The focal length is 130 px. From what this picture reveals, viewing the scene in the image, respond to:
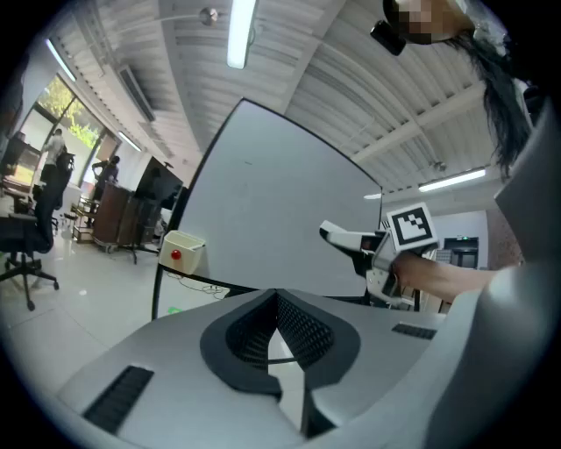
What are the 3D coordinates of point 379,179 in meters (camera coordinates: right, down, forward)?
(2.518, -1.134, 2.757)

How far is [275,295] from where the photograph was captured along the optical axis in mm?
99

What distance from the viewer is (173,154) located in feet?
11.698

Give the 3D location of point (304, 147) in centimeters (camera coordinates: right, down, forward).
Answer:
(13.2, -40.3, 63.1)

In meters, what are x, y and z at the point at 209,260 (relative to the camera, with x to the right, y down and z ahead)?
(-0.276, 0.140, 0.474)

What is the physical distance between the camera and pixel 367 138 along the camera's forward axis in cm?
186.6

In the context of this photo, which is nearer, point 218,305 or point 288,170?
point 218,305

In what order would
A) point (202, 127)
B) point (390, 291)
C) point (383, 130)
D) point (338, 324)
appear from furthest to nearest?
point (202, 127), point (383, 130), point (390, 291), point (338, 324)

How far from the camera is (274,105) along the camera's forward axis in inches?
66.60

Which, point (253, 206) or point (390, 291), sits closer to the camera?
point (390, 291)

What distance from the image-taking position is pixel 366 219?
2.544ft

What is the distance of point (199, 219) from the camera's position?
1.531 feet

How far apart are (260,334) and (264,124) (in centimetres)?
75.5

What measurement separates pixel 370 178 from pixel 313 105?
168.2 centimetres

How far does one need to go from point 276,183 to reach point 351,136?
2338mm

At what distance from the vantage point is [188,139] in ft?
9.439

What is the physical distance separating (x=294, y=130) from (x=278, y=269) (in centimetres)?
70.9

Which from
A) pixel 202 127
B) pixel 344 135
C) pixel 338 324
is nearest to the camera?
pixel 338 324

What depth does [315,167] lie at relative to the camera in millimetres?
647

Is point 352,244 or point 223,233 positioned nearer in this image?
point 352,244

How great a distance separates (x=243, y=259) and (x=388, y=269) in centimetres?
48.0

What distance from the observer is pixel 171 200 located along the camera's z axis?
7.230 ft

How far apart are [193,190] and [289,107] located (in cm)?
221.7
